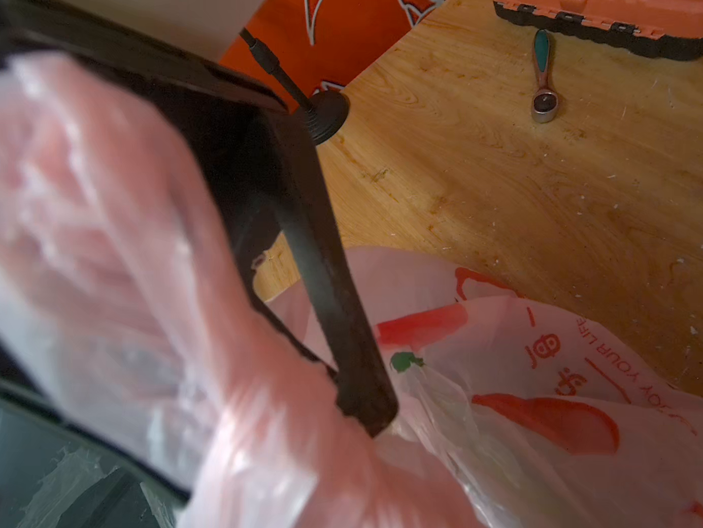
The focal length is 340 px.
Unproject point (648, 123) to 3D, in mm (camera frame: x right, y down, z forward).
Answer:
(295, -130, 348)

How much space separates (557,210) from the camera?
0.344 m

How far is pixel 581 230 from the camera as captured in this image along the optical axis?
327 mm

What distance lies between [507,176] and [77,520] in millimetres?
633

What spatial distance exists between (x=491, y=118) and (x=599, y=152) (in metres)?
0.127

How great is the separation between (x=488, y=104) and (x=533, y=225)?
187 mm

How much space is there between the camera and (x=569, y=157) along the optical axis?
0.366m

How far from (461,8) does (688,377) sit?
0.574 meters

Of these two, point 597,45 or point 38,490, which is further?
point 38,490

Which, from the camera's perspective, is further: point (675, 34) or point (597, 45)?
point (597, 45)

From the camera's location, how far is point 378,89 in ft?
1.844

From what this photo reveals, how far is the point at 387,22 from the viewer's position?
640 mm

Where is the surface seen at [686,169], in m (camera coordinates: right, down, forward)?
(0.298, -0.078, 0.314)

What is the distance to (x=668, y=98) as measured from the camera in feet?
1.159

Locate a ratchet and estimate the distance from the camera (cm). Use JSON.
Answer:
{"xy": [543, 74], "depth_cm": 42.2}

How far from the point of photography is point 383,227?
1.386ft

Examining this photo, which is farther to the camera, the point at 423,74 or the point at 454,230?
the point at 423,74

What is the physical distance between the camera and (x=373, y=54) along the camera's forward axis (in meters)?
0.662
